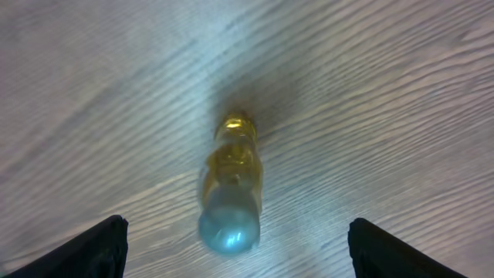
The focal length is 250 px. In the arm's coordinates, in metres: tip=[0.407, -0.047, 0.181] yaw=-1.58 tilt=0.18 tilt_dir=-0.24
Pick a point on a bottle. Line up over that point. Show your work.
Bottle: pixel (230, 192)
Spot straight below the gripper: (241, 179)
Error right in the picture: about -0.006 m
Error up in the picture: about -0.004 m
Picture right, in the arm's axes = (cos(yaw), sin(yaw)) = (cos(-1.58), sin(-1.58)) = (-0.009, -1.000)
Picture up, in the arm's axes = (-sin(yaw), cos(yaw)) = (1.000, -0.009)
Move = error right * picture right + error up * picture up = -0.006 * (-0.009, -1.000) + (-0.004) * (1.000, -0.009) = (-0.004, 0.006) m
Goal = tip + move = (0.407, -0.047) + (-0.004, 0.006) = (0.403, -0.041) m
Length of the move = sqrt((-0.004)^2 + 0.006^2) = 0.007 m
Lined up before moving (within 0.02 m)? 0.007 < 0.02, so yes
